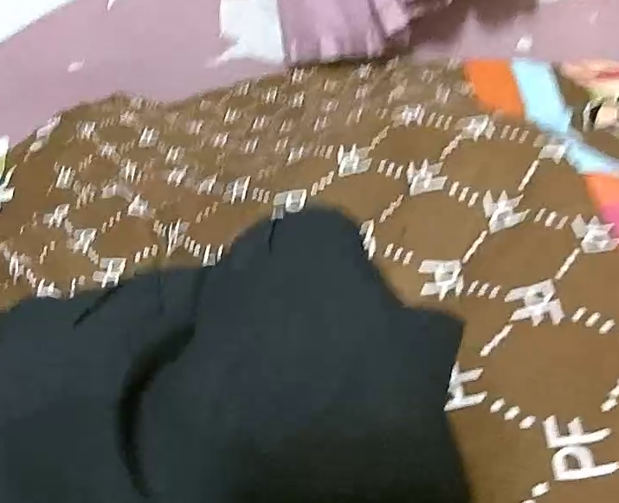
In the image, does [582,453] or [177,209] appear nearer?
[582,453]

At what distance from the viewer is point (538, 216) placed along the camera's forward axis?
32.6cm

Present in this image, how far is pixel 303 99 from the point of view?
80.7 cm

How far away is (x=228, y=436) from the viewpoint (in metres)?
0.151

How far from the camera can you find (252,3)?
96.6 centimetres

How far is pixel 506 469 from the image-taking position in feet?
0.614

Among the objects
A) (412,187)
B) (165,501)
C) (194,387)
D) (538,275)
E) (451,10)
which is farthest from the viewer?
(451,10)

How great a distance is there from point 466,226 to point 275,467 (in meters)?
0.250

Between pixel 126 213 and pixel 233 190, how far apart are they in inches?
4.26

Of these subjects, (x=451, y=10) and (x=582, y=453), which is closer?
(x=582, y=453)

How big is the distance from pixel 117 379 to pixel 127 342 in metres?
0.018

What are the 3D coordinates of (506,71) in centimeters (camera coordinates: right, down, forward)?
(29.4, -28.9, 74.1)

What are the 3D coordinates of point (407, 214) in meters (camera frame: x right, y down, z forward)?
(0.068, -0.028, 0.371)

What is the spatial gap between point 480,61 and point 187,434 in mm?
784

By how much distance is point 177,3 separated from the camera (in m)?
0.972

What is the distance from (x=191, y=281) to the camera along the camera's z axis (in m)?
0.215

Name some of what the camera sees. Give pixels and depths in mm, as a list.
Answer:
- bedspread (585,406): 201 mm
- dark garment (76,460): 141 mm

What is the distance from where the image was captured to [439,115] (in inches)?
17.65
